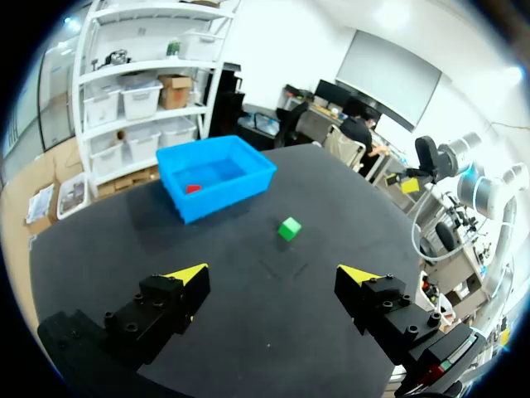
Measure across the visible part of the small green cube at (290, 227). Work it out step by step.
True size: about 3.9 cm
Edges: (282, 236), (296, 222)
Size in pixels = sqrt((296 - 282)^2 + (236 - 222)^2) = 20 px
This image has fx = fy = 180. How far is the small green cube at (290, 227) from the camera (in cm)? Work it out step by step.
Depth = focal length * true size / size in pixels = 180 * 3.9 / 20 = 35.1 cm
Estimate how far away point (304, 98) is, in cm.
236.0
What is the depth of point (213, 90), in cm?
115.3
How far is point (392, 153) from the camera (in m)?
2.059
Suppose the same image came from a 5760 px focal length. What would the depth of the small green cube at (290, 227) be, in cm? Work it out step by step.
Depth = focal length * true size / size in pixels = 5760 * 3.9 / 20 = 1123.2 cm
